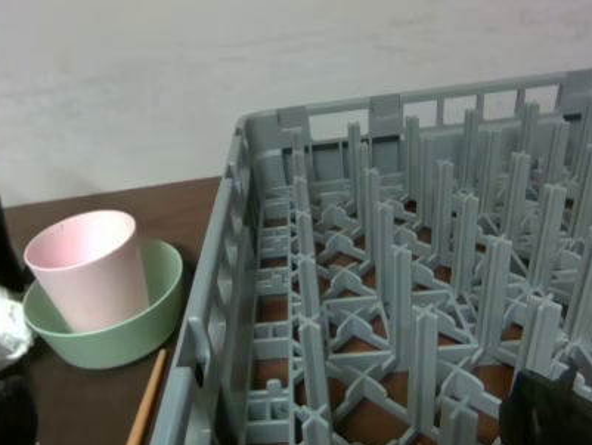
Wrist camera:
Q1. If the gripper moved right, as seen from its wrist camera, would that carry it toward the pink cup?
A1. no

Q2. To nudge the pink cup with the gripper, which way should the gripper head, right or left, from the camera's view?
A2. left

